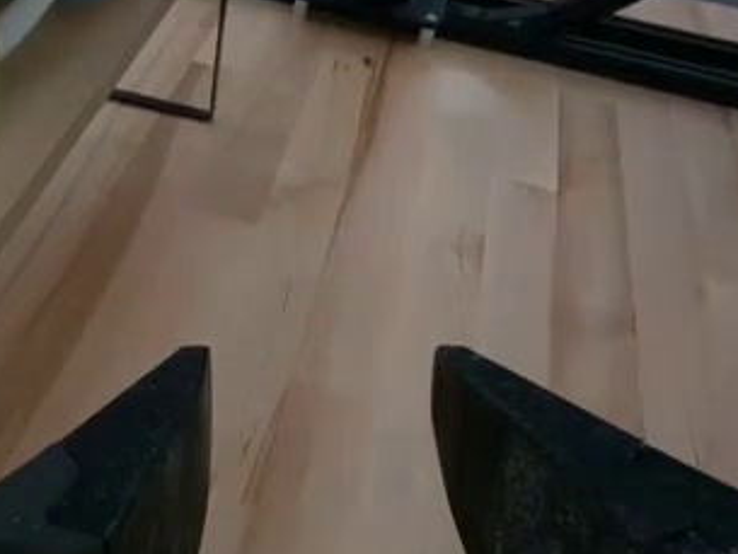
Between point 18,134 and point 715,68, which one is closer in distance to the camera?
point 18,134

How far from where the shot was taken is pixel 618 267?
0.519m

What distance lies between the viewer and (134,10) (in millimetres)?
348

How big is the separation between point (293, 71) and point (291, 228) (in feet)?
0.569

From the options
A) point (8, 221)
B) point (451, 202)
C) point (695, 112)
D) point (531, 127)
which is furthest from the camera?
point (695, 112)

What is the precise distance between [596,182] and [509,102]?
0.323 feet

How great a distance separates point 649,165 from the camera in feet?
1.971

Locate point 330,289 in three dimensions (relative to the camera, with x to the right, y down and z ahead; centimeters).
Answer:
(-2.4, 0.7, 45.6)

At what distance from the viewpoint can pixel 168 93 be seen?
1.802 feet

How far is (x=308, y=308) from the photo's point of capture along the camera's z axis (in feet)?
1.452

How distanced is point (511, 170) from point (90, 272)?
0.299m

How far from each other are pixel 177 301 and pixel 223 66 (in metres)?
0.235

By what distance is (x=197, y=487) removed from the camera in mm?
92

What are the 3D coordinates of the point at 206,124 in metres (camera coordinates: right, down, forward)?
(-0.114, -0.107, 0.536)

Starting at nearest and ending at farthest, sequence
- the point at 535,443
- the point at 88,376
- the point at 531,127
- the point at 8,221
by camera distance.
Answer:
the point at 535,443, the point at 8,221, the point at 88,376, the point at 531,127

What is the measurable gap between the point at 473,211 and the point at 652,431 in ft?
0.570

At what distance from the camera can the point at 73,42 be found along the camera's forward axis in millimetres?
320

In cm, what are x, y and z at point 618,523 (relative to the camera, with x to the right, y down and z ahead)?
(1.9, 2.0, 6.6)

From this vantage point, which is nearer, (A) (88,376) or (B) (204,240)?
(A) (88,376)

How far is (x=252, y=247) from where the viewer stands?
466 mm

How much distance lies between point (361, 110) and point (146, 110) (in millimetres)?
157

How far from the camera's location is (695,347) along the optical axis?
1.591ft

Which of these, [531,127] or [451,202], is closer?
[451,202]
